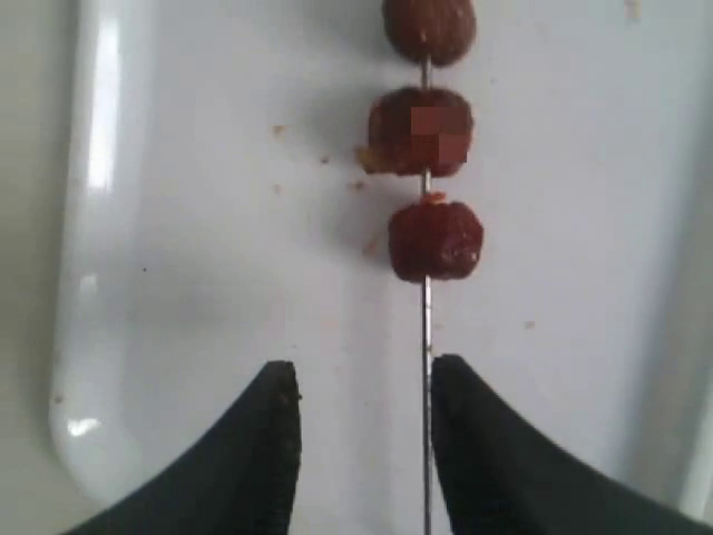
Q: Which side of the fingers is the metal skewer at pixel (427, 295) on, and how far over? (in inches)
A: 0.8 in to the right
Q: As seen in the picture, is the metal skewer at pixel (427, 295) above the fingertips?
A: yes
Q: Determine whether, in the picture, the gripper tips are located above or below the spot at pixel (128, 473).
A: above
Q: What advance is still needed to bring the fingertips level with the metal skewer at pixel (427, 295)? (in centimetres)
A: around 3.7 cm
